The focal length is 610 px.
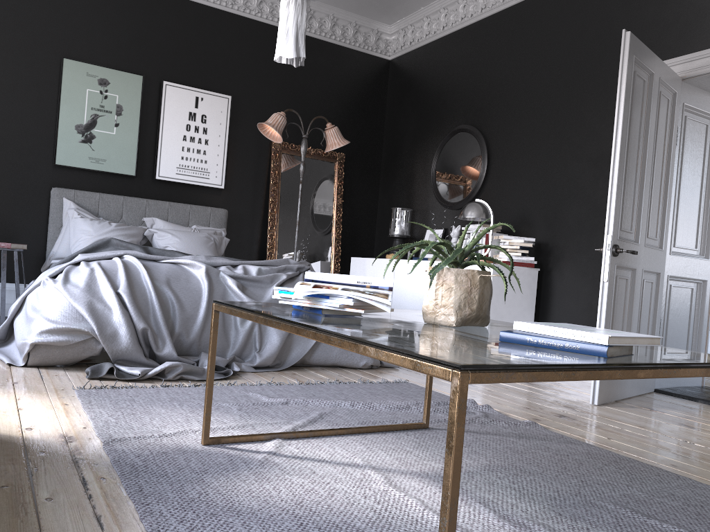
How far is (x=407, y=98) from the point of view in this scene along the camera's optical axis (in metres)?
7.68

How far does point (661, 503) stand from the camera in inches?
84.1

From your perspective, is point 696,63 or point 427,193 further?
point 427,193

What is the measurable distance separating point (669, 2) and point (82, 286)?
15.5ft

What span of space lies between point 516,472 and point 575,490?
0.23m

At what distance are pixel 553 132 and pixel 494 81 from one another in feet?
3.50

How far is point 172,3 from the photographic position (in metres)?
6.62

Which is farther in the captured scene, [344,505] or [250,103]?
[250,103]

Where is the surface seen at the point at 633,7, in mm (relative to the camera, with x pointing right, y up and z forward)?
(2265, 2207, 5002)

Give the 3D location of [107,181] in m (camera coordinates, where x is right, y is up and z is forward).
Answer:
(-2.57, 1.01, 6.38)

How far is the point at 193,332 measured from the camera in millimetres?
3987

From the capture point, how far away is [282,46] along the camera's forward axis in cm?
337

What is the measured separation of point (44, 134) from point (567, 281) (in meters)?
5.18

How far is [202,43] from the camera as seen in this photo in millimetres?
6805

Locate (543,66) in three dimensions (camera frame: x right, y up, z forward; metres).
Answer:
(1.78, 2.00, 5.78)

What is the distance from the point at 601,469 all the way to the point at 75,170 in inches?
223

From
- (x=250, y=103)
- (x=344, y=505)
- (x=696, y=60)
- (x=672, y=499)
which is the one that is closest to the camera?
(x=344, y=505)

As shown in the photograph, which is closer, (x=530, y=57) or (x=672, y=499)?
(x=672, y=499)

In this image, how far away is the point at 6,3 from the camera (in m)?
5.84

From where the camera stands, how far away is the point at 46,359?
11.9 ft

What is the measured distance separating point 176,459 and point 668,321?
4045 mm

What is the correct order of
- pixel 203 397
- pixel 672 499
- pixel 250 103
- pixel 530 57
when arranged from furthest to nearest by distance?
pixel 250 103 → pixel 530 57 → pixel 203 397 → pixel 672 499

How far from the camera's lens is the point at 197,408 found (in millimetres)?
2935
